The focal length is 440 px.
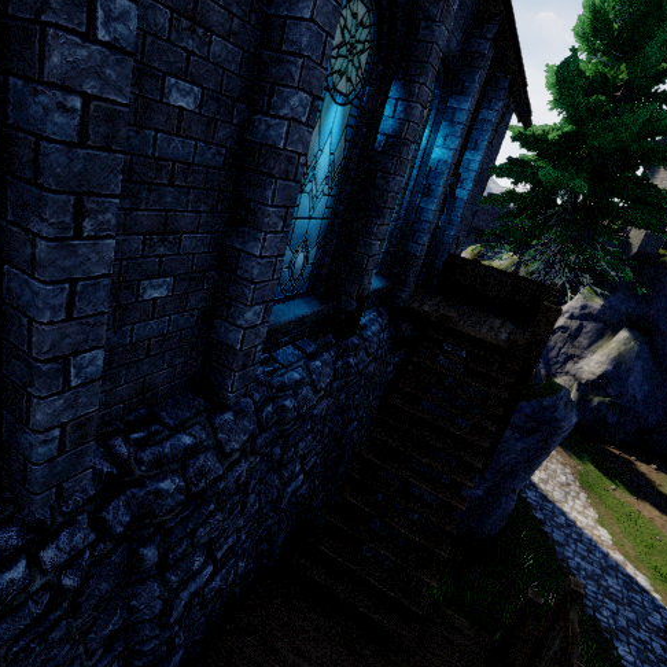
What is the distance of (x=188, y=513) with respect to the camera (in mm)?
4240

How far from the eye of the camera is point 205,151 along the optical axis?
347cm

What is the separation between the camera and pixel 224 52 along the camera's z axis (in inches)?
128

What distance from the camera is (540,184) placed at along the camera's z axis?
535 inches

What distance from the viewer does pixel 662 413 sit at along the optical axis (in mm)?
25997

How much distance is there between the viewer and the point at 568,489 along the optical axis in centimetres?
1999

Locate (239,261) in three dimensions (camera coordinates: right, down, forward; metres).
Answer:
(-0.91, -0.69, 4.12)

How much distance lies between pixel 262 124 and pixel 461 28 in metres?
5.97

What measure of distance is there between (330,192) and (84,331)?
13.1 feet

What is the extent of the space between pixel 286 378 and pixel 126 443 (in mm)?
2345

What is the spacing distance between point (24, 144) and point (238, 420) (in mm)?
3291

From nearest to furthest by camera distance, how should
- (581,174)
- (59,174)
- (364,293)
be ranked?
(59,174) < (364,293) < (581,174)

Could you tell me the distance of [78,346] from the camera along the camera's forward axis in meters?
2.61

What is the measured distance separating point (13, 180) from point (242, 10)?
2.20m

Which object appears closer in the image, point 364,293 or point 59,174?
point 59,174

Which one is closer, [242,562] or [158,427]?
[158,427]

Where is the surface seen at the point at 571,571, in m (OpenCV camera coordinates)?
(7.97, 8.00, 15.60)

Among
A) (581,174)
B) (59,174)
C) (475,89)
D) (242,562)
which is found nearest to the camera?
(59,174)

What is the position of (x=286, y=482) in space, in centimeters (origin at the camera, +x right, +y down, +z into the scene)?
(-68, 206, 617)

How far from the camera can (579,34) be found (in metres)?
16.2

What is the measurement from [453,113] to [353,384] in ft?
18.4

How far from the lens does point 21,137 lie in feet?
6.86

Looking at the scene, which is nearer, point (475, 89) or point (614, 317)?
point (475, 89)
